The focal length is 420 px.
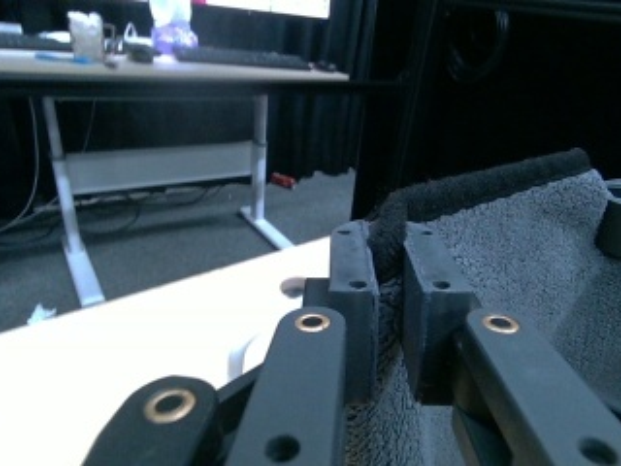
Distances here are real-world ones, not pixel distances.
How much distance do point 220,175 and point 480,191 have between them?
1762 mm

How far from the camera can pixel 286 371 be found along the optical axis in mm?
59

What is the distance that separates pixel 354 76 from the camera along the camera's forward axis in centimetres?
248.3

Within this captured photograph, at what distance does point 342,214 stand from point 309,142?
21.91 inches

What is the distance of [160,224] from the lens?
6.182 ft

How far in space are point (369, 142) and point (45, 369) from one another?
1.290m

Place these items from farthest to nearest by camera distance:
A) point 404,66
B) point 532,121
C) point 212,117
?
point 212,117
point 404,66
point 532,121

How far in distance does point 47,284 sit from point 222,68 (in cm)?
92.9

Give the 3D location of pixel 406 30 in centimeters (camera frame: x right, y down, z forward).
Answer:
(31.2, -65.8, 134.2)

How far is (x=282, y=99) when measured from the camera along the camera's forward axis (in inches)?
88.73

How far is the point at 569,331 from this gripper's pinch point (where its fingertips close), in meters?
0.102

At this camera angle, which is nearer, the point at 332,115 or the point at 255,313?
the point at 255,313

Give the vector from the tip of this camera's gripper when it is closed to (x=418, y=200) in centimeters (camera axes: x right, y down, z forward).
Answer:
(1.1, -1.1, 0.1)

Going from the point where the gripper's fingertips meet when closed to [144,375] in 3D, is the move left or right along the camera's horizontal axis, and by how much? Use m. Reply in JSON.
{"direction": "left", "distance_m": 0.170}

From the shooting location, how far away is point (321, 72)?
1445 millimetres

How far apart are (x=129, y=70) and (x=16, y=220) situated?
40.15 inches

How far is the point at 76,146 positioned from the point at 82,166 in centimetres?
27.2

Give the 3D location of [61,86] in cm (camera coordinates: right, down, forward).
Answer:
(-51.9, -30.7, 91.3)

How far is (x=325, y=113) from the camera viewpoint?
2449 mm

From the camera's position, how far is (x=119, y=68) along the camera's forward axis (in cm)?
107.6

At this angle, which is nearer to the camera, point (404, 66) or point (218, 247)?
point (404, 66)

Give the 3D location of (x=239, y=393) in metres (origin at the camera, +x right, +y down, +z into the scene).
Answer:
(-0.011, 0.025, 0.067)

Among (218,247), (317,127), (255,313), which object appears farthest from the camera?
(317,127)

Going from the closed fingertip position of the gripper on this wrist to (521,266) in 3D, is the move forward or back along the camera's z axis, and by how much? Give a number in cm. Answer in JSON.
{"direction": "forward", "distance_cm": 3.0}

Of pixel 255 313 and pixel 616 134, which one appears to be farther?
pixel 616 134

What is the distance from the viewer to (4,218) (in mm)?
1765

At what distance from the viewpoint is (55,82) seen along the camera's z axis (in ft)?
2.968
